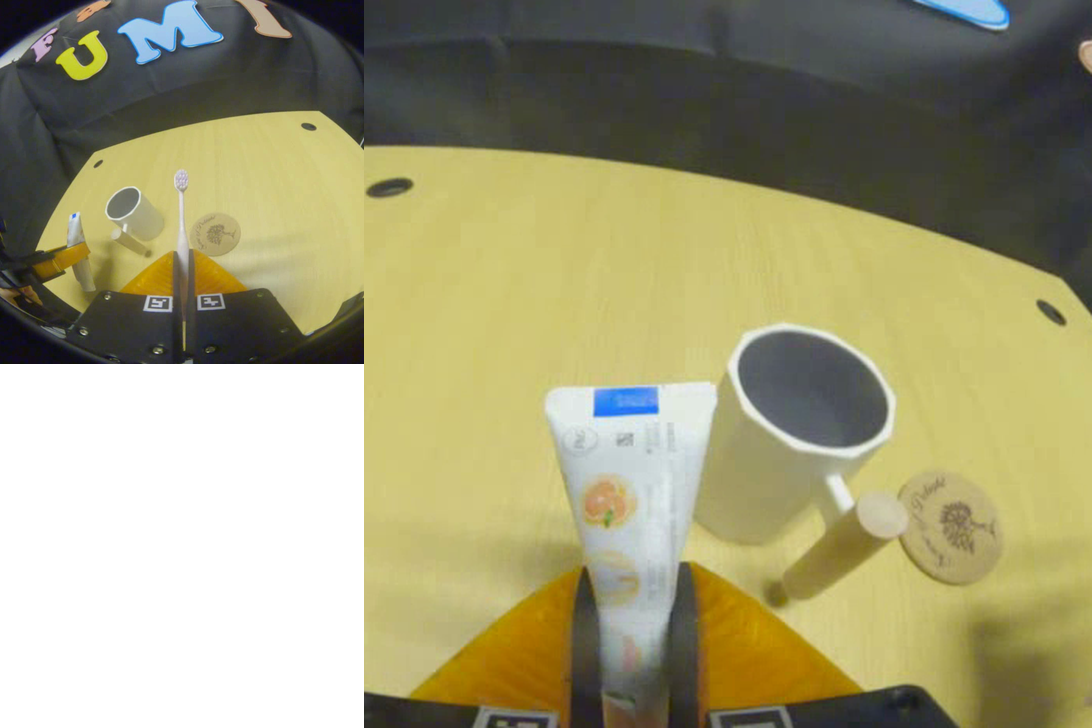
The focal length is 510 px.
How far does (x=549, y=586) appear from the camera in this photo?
124 mm

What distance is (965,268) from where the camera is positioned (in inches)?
26.10

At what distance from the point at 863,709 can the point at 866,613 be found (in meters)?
0.229

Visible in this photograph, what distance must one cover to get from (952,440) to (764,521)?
0.732 feet

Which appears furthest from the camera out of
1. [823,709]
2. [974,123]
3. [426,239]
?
[974,123]

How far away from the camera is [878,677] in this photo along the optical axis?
0.229 meters

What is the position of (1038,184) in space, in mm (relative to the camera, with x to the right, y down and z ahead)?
(517, -321, 642)

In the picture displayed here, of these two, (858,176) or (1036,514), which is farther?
(858,176)

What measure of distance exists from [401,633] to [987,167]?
0.882 metres

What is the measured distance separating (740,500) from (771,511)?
0.017m

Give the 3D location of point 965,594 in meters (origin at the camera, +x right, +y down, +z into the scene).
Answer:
(0.172, 0.174, 0.282)

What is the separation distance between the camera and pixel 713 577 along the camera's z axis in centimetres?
13.7

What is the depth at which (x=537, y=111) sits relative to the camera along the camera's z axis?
0.592 meters

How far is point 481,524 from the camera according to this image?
0.240 m

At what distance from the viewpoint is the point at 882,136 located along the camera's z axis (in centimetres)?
61.8

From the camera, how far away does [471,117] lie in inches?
23.13

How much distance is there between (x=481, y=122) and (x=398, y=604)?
2.353 feet

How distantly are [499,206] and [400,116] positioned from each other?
34.7cm

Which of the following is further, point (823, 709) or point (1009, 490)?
point (1009, 490)

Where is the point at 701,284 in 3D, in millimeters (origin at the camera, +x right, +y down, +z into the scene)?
(-23, -85, 464)

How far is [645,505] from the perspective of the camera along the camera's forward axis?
0.346 feet

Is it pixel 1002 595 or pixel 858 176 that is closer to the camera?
pixel 1002 595

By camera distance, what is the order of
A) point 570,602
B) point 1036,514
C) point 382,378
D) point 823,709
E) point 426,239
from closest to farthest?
point 823,709 → point 570,602 → point 382,378 → point 1036,514 → point 426,239
